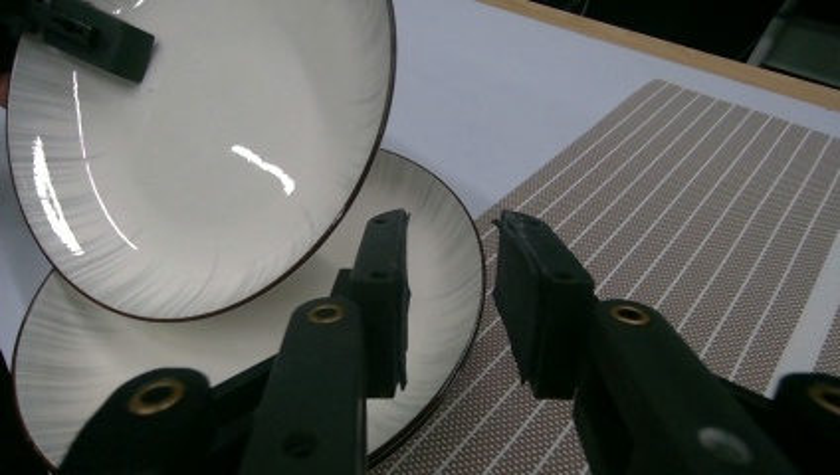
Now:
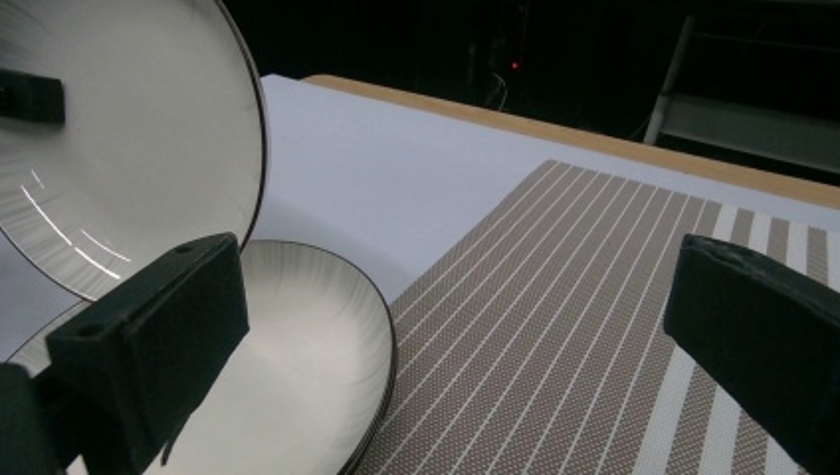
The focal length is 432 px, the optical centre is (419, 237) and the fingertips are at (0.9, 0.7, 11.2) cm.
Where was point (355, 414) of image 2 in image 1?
[441, 331]
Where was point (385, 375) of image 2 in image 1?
[472, 293]
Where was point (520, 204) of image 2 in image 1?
[619, 128]
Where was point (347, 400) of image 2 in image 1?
[429, 316]
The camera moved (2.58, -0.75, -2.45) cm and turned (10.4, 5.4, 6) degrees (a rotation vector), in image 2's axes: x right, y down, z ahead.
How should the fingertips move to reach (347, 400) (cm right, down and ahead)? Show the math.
Match in image 1: (429, 316)
Lens distortion: small
Corrected for the turn = (429, 316) rotated by (-10.4, -5.4, -6) degrees = (401, 401)
Parallax in x = 401 - 347 = 54 px
Pixels from centre = 401 - 419 = -18 px
Depth = (focal length · move right - pixels from centre · move ahead) / parallax = (432 · 2.58 - (-18) · (-2.45)) / 54 = (1114.56 - 44.1) / 54 = 1070.46 / 54 = 19.8 cm
Right of the camera = (x - centre x) · depth / focal length = (347 - 419) · 19.8 / 432 = -3.3 cm
Down from the camera = (y - centre y) · depth / focal length = (400 - 237) · 19.8 / 432 = 7.5 cm
Offset = (right, down, depth) - fingertips = (-3.3, 7.5, 19.8) - (0.9, 0.7, 11.2) = (-4.2, 6.8, 8.6) cm
Is that point where the fingertips would close? no
